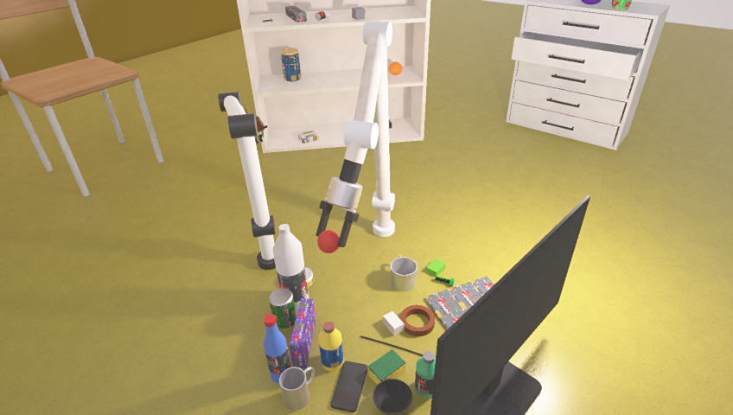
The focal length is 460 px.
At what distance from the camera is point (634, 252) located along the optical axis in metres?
1.70

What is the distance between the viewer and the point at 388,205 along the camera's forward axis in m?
1.73

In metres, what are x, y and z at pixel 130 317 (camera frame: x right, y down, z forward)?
(-0.763, 0.357, 1.506)

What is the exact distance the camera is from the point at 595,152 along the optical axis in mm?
2325

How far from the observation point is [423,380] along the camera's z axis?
1209 mm

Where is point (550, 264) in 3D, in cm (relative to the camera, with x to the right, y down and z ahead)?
(44.0, 13.5, 111.2)

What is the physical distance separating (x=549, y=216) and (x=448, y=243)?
1.519ft

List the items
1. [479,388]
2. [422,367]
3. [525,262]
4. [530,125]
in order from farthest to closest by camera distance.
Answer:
1. [530,125]
2. [422,367]
3. [479,388]
4. [525,262]

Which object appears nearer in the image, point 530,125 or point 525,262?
point 525,262

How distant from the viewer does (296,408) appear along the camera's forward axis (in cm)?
122.0

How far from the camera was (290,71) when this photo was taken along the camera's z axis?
2315 mm

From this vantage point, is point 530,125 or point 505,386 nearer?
point 505,386

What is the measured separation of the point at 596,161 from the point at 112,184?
91.21 inches

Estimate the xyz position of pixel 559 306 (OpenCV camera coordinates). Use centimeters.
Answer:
(62.4, 31.9, 150.0)

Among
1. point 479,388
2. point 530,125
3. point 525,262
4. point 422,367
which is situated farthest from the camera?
point 530,125

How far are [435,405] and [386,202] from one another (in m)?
0.92

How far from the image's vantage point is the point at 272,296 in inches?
55.68

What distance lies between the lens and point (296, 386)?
1.28 m

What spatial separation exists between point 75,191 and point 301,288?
136.3 centimetres

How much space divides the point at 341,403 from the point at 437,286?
53.3 cm

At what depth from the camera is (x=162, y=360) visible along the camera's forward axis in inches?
53.74

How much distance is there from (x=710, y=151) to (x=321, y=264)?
79.72 inches
